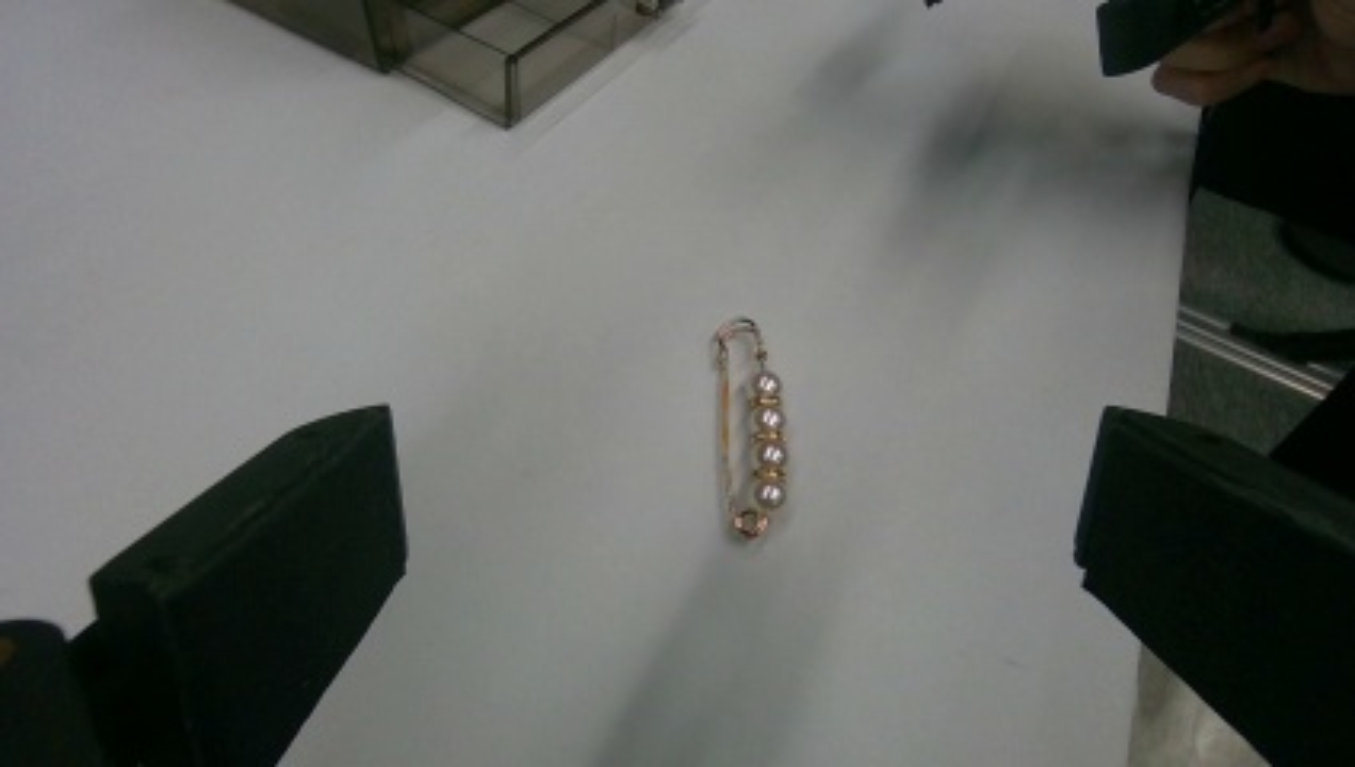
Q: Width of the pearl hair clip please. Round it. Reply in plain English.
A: The real-world width of the pearl hair clip is close to 2 cm.
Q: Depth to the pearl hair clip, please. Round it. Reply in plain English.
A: Looking through the camera, the pearl hair clip is about 20 cm away.
